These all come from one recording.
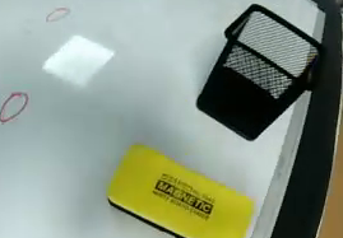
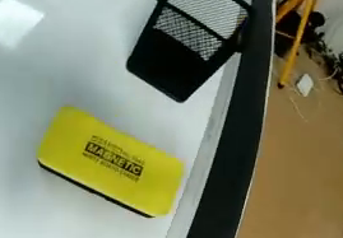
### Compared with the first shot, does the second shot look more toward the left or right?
right

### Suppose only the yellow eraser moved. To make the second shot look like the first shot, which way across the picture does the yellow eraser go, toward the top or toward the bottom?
toward the bottom

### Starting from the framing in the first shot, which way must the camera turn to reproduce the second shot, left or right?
right

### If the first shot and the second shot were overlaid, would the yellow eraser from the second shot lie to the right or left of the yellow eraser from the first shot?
left

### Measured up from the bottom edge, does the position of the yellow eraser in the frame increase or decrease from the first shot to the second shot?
increase

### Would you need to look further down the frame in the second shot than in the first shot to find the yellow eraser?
no

